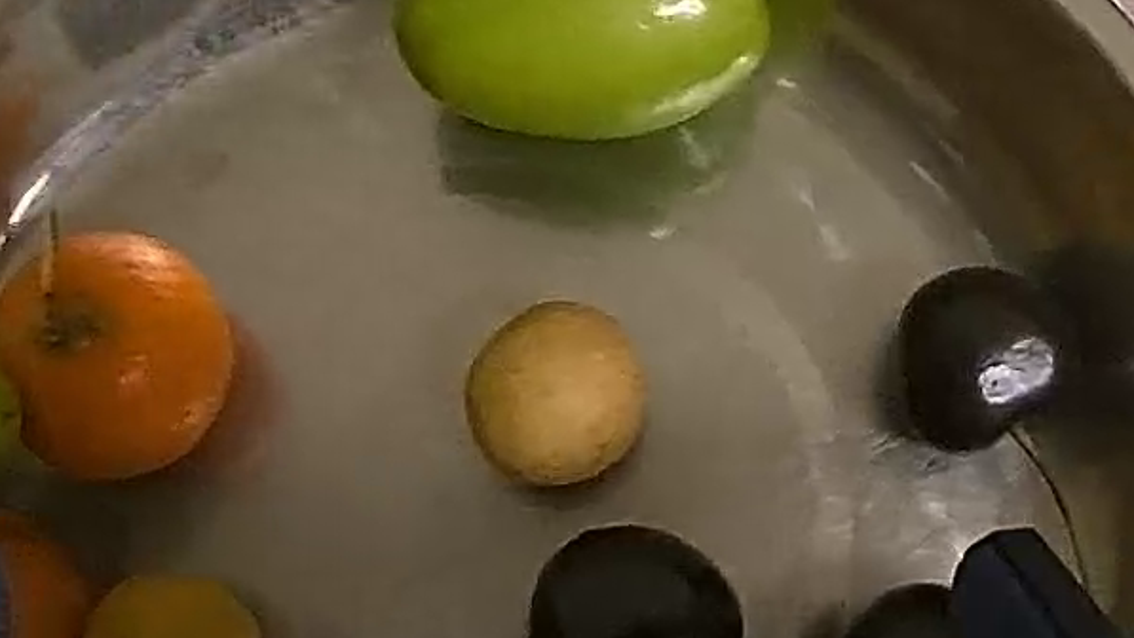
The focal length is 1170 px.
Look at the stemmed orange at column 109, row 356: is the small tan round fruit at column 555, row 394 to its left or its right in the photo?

right

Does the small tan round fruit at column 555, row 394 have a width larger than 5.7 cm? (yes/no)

no

